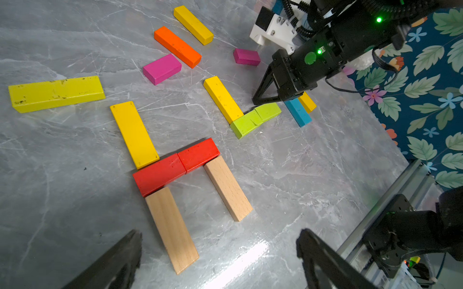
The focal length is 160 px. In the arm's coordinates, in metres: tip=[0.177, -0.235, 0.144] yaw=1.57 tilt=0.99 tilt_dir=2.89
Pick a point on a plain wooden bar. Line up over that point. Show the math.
Plain wooden bar: pixel (171, 229)
Going straight down, the gripper lands at: (188, 235)
Error right in the picture ≈ -0.020 m
Error up in the picture ≈ 0.006 m
Picture right, in the arm's axes = (cos(yaw), sin(yaw)) = (cos(1.57), sin(1.57)) = (0.001, 1.000)
Picture up, in the arm's axes = (-sin(yaw), cos(yaw)) = (-1.000, 0.001)
Move = error right · picture right + error up · picture up = -0.020 · (0.001, 1.000) + 0.006 · (-1.000, 0.001) = (-0.006, -0.020) m
New position = tip + move = (0.177, -0.235) + (-0.006, -0.020) = (0.171, -0.255) m
Length of the move = √((-0.006)² + (-0.020)²) = 0.021 m
Already lined up (within 0.02 m)? 0.021 ≥ 0.02, so no
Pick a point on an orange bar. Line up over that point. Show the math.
Orange bar: pixel (177, 46)
Going straight down, the gripper lands at: (188, 235)
Error right in the picture ≈ -0.050 m
Error up in the picture ≈ 0.295 m
Picture right, in the arm's axes = (cos(yaw), sin(yaw)) = (cos(1.57), sin(1.57)) = (0.001, 1.000)
Picture up, in the arm's axes = (-sin(yaw), cos(yaw)) = (-1.000, 0.001)
Move = error right · picture right + error up · picture up = -0.050 · (0.001, 1.000) + 0.295 · (-1.000, 0.001) = (-0.295, -0.050) m
New position = tip + move = (0.177, -0.235) + (-0.295, -0.050) = (-0.118, -0.285) m
Length of the move = √((-0.295)² + (-0.050)²) = 0.299 m
Already lined up (within 0.02 m)? 0.299 ≥ 0.02, so no
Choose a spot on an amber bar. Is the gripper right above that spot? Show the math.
Amber bar: pixel (308, 102)
Going straight down, the gripper lands at: (188, 235)
Error right in the picture ≈ 0.257 m
Error up in the picture ≈ 0.260 m
Picture right, in the arm's axes = (cos(yaw), sin(yaw)) = (cos(1.57), sin(1.57)) = (0.001, 1.000)
Picture up, in the arm's axes = (-sin(yaw), cos(yaw)) = (-1.000, 0.001)
Move = error right · picture right + error up · picture up = 0.257 · (0.001, 1.000) + 0.260 · (-1.000, 0.001) = (-0.260, 0.257) m
New position = tip + move = (0.177, -0.235) + (-0.260, 0.257) = (-0.083, 0.022) m
Length of the move = √((-0.260)² + 0.257²) = 0.366 m
Lined up (within 0.02 m)? 0.366 ≥ 0.02, so no
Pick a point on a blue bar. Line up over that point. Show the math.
Blue bar: pixel (297, 113)
Going straight down, the gripper lands at: (188, 235)
Error right in the picture ≈ 0.217 m
Error up in the picture ≈ 0.223 m
Picture right, in the arm's axes = (cos(yaw), sin(yaw)) = (cos(1.57), sin(1.57)) = (0.001, 1.000)
Picture up, in the arm's axes = (-sin(yaw), cos(yaw)) = (-1.000, 0.001)
Move = error right · picture right + error up · picture up = 0.217 · (0.001, 1.000) + 0.223 · (-1.000, 0.001) = (-0.223, 0.217) m
New position = tip + move = (0.177, -0.235) + (-0.223, 0.217) = (-0.046, -0.018) m
Length of the move = √((-0.223)² + 0.217²) = 0.311 m
Already lined up (within 0.02 m)? 0.311 ≥ 0.02, so no
